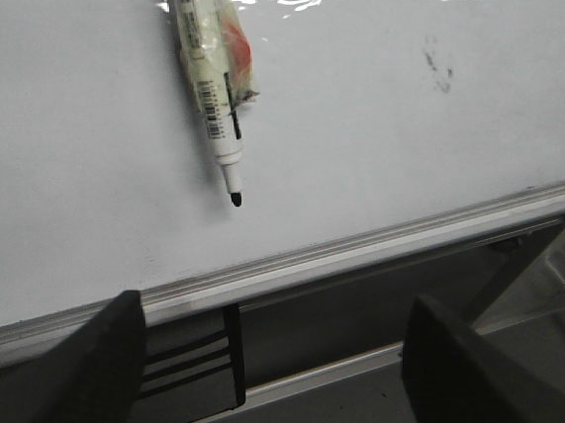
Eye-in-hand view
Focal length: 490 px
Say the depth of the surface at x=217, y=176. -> 22.9 cm.
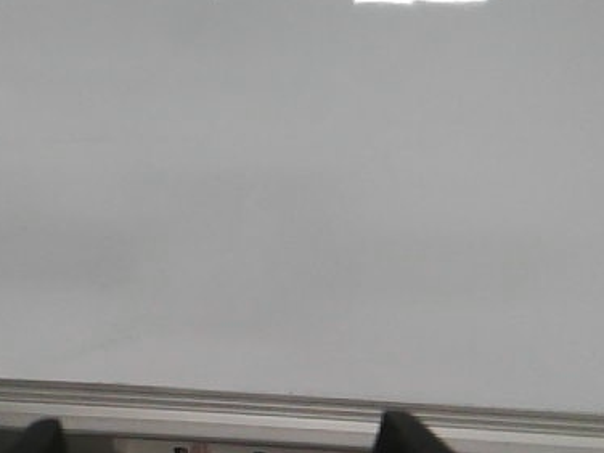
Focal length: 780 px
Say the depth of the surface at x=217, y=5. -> 23.6 cm.
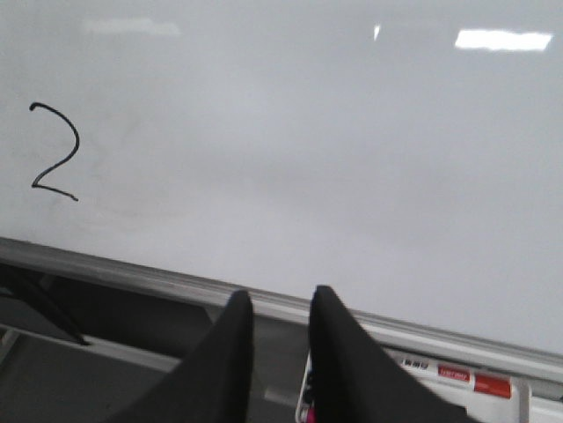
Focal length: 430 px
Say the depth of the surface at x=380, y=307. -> 28.8 cm.
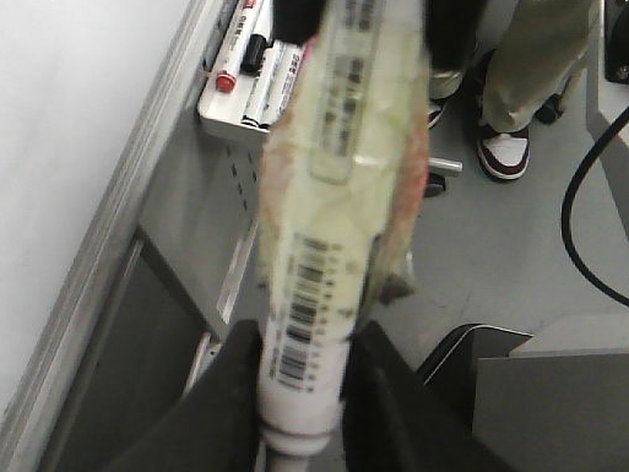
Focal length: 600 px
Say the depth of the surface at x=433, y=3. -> 7.5 cm.
